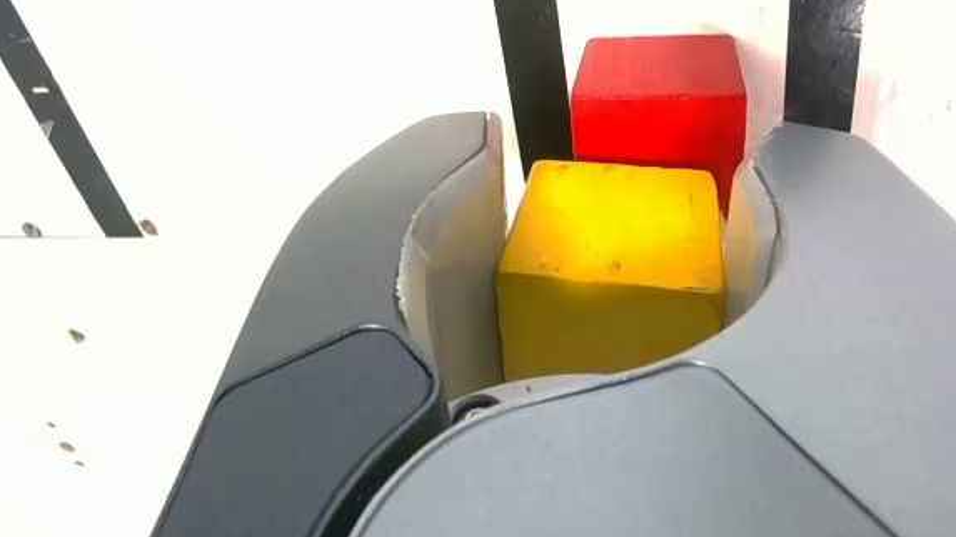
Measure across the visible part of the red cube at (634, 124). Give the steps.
Actual span: about 3.9 cm
Edge pixels: (571, 124), (746, 124)
Apparent span = 746 - 571 = 175 px
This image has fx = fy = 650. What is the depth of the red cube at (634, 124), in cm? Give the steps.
Depth = focal length * actual span / apparent span = 650 * 3.9 / 175 = 14.5 cm
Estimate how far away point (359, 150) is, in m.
0.224
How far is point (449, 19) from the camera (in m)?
0.191
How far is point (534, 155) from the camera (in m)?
0.210
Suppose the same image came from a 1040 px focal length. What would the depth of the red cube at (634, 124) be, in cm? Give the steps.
Depth = focal length * actual span / apparent span = 1040 * 3.9 / 175 = 23.2 cm
